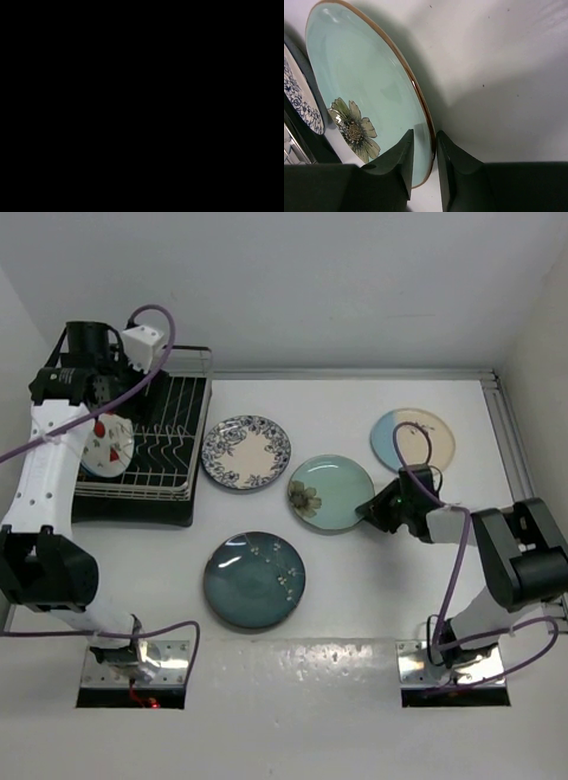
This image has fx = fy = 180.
1. how far is the mint green plate at (364, 97) from point (470, 86) in real life
(in cm)
around 12.1 centimetres
2. What is the depth value of the mint green plate at (364, 97)? (in cm)
around 18.7 centimetres
3. Need depth of point (384, 23) from the camera. (in cm)
around 13.8 centimetres
4. Does the gap between the lens and point (370, 56) exceed 9 centimetres? True or false?
true
5. Camera-to-point (470, 86) range? (in cm)
around 11.3 centimetres
6. Point (492, 45) further away than point (472, 103)? True or false?
false
